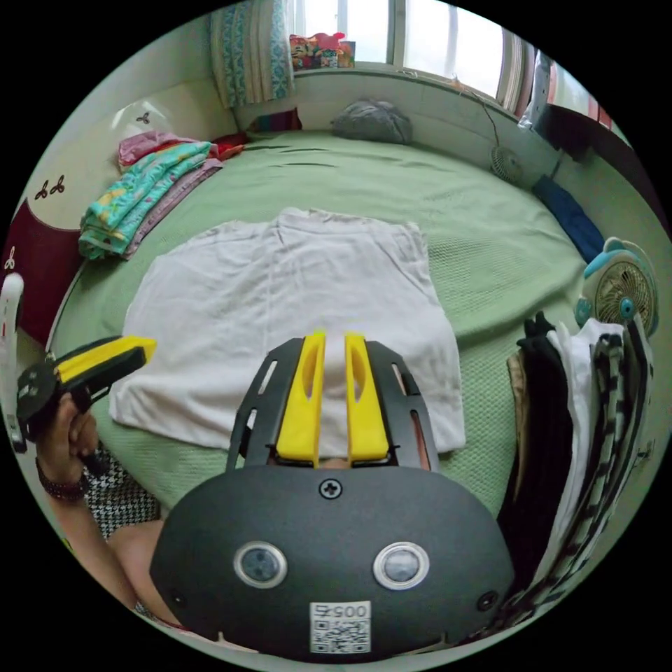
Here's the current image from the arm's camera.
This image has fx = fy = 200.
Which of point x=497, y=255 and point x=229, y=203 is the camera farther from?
point x=229, y=203
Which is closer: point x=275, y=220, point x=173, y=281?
point x=173, y=281
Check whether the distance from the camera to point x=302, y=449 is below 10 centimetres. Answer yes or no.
yes
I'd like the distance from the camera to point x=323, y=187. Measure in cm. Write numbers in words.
thirty-five centimetres
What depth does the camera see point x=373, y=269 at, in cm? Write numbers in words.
twenty-five centimetres
